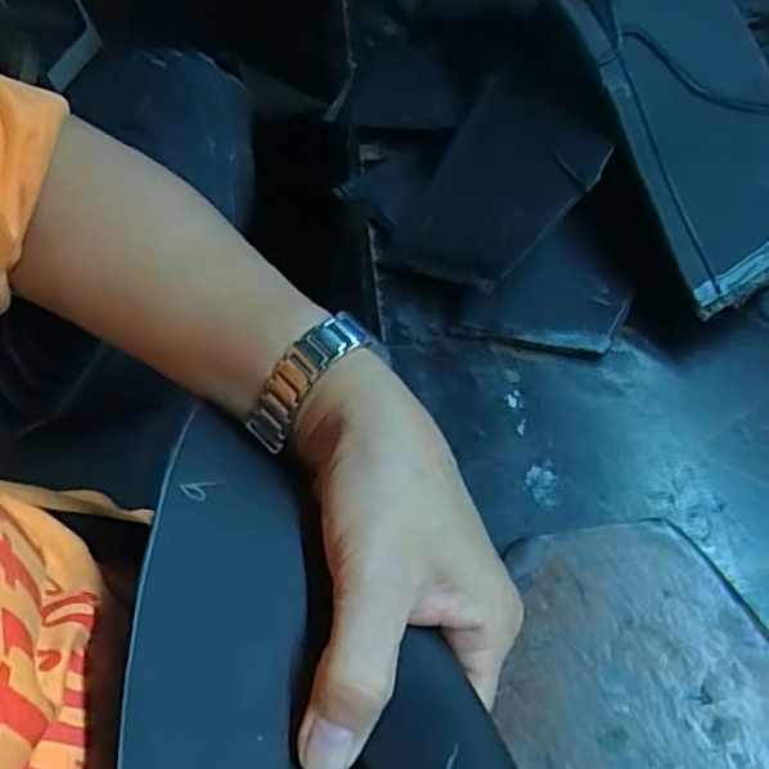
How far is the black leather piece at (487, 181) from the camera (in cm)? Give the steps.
Edge pixels: (551, 95), (435, 278)
True size ≈ 11.2 cm
Size in pixels = sqrt((551 - 435)^2 + (278 - 95)^2) = 217 px
Focal length ≈ 720 px
Distance = focal length * true size / size in pixels = 720 * 11.2 / 217 = 37.2 cm
